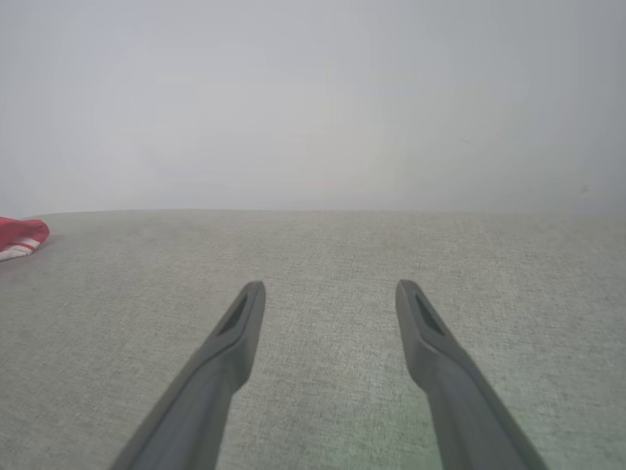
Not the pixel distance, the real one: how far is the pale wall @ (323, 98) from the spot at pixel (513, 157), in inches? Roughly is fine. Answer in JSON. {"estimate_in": 11}
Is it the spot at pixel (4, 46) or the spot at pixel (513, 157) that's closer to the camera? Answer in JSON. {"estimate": "spot at pixel (513, 157)"}
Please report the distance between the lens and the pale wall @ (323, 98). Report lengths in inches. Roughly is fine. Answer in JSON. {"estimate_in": 18}
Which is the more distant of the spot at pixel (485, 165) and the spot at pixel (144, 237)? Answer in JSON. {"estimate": "spot at pixel (485, 165)"}
